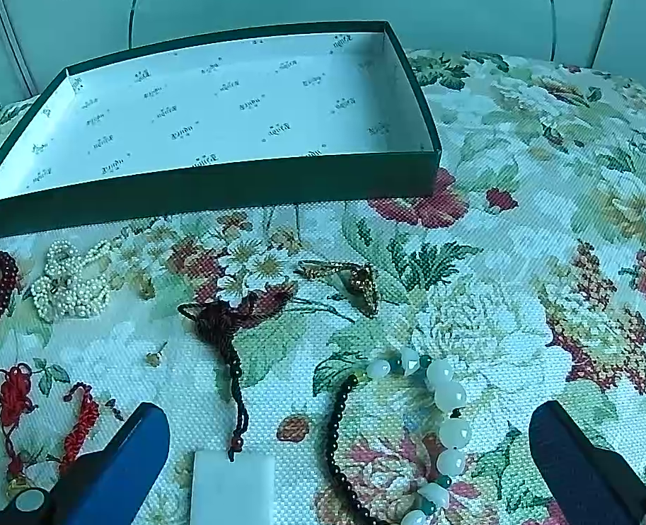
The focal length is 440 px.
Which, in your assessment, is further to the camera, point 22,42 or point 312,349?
point 22,42

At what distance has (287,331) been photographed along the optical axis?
8.17 inches

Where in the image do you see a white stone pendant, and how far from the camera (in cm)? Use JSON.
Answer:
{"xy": [232, 516], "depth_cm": 15.1}

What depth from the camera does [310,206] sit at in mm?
259

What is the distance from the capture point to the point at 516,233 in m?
0.240

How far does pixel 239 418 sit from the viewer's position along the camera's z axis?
0.175m

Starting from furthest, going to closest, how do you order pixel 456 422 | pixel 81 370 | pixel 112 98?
pixel 112 98 > pixel 81 370 > pixel 456 422

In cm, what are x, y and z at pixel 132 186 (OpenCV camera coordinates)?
(-11.2, -4.6, 23.8)

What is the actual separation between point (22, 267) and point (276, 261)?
178 millimetres

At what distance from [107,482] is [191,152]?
0.260 metres

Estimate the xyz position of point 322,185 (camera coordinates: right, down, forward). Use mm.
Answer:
(-1, -44, 248)

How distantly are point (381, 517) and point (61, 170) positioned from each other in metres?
0.329

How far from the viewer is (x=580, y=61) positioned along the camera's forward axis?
1.428ft

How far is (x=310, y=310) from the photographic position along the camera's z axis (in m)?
0.214

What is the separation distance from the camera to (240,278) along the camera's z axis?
228 millimetres

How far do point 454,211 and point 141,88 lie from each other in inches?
12.32

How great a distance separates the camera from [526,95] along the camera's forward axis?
345 mm

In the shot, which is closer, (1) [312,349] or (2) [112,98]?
(1) [312,349]
